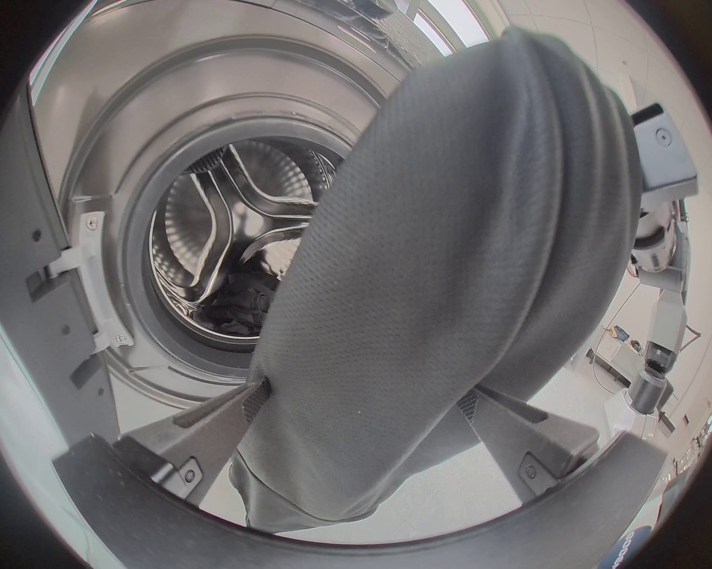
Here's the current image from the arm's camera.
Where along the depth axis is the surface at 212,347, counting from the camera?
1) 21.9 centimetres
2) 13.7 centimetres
1)
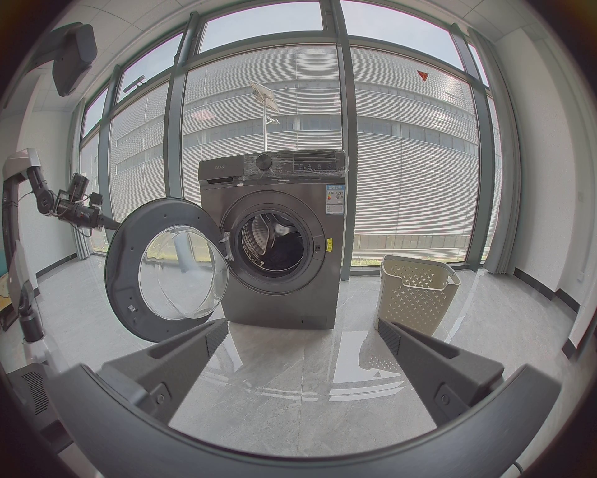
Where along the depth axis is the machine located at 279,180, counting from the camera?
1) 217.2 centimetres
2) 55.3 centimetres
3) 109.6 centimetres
2)
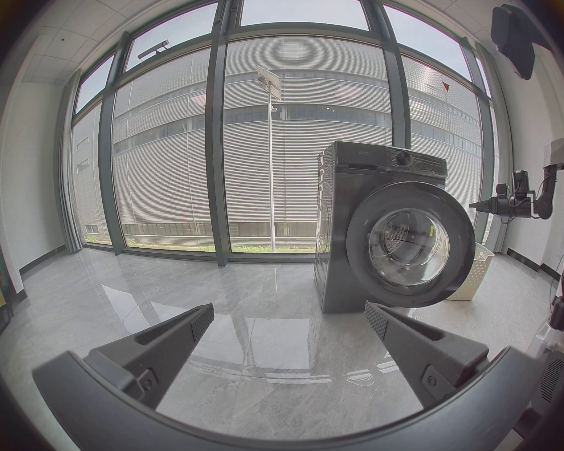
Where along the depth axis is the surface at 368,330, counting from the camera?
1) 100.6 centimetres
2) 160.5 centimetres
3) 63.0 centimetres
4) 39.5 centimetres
3)
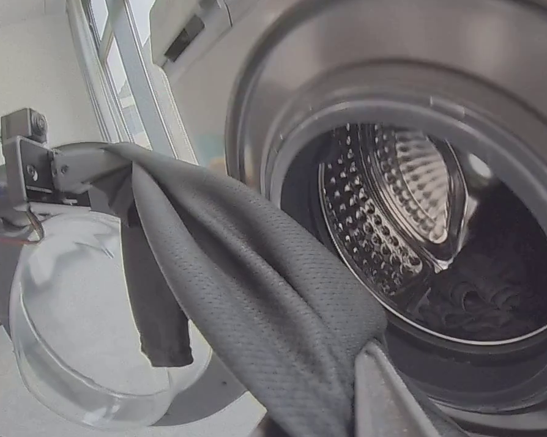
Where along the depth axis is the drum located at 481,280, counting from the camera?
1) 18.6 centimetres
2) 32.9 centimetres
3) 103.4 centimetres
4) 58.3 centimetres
2)
